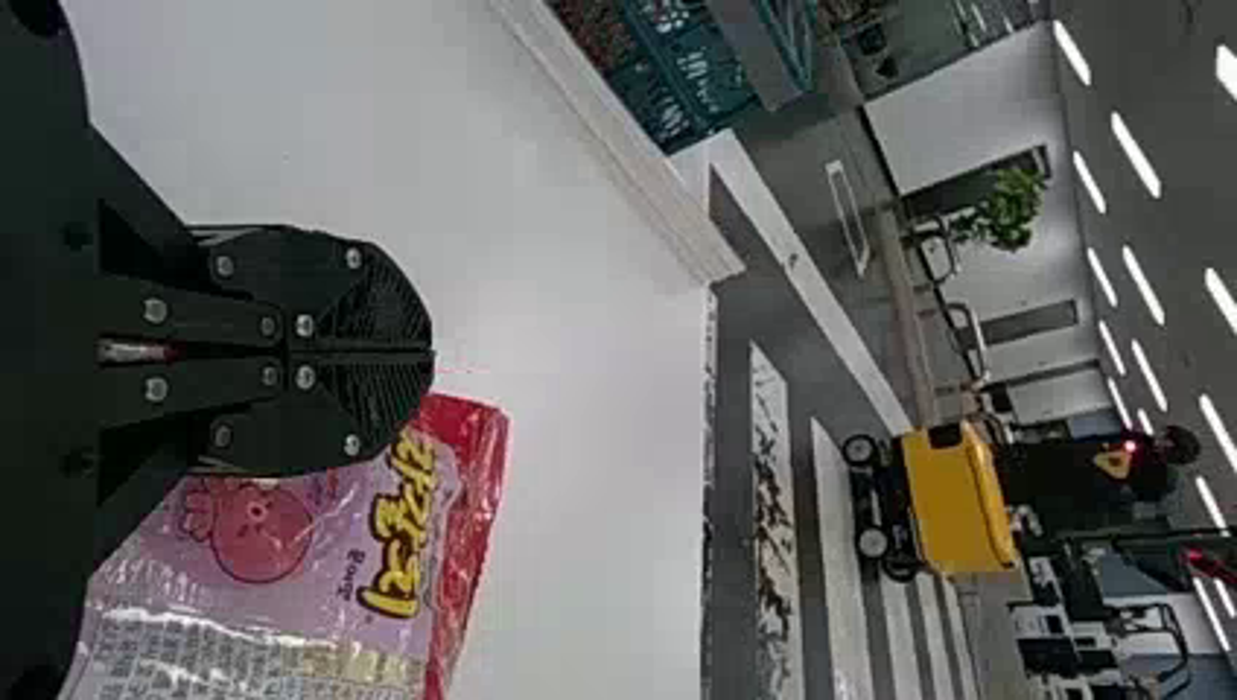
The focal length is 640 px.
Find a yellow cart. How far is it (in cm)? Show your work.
Location: (926, 485)
Endpoints: (920, 430), (939, 571)
Apparent size = √((939 - 920)² + (571 - 430)²) = 142 px
Actual size ≈ 73.2 cm
Distance from the camera = focal length × actual size / apparent size = 640 × 73.2 / 142 = 329.9 cm
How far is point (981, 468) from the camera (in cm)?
324.8
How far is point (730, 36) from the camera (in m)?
0.487
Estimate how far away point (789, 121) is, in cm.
509.7
